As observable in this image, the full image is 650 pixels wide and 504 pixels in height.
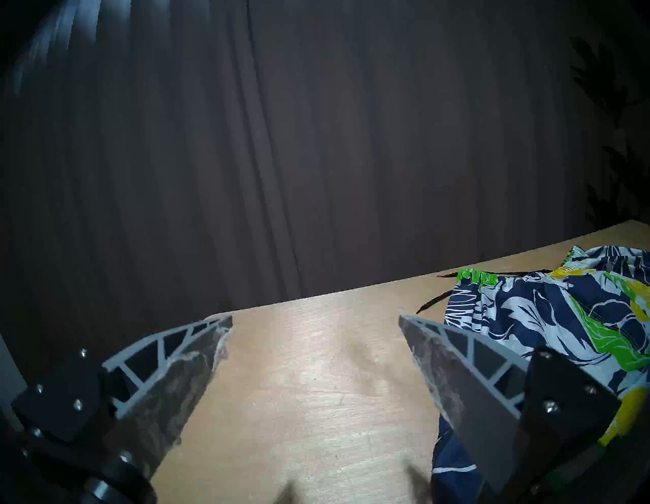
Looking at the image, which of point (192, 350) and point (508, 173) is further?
point (508, 173)

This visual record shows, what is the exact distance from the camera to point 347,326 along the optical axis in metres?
0.343

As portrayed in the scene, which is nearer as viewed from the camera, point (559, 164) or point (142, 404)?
point (142, 404)

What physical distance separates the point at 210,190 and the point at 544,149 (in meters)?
1.560

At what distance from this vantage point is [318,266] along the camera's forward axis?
3.691 feet

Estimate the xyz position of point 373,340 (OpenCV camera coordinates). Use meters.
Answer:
(0.065, 0.113, 0.304)

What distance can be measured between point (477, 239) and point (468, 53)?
33.40 inches

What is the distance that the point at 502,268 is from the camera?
411 millimetres

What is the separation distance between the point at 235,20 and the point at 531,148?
1424mm

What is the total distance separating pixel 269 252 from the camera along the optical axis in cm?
107.8

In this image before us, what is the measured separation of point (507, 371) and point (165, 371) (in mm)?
97

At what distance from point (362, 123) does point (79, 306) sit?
5.515ft

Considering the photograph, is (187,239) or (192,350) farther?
(187,239)

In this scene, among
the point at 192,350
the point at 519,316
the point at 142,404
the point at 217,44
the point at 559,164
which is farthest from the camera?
the point at 559,164

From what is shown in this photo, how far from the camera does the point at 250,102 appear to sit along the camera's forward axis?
0.924 metres

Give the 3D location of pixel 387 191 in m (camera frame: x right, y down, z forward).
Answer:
(0.285, -0.257, 1.063)

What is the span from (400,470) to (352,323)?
0.665 feet

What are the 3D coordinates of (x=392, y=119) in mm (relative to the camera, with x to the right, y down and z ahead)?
(295, -549, 988)

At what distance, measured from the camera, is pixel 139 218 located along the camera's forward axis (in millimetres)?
1008

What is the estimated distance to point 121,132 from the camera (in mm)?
917

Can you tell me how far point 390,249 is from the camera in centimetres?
112.6

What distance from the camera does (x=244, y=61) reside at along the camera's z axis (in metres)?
0.883

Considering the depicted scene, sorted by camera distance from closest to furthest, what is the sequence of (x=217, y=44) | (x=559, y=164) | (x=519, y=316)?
(x=519, y=316) < (x=217, y=44) < (x=559, y=164)
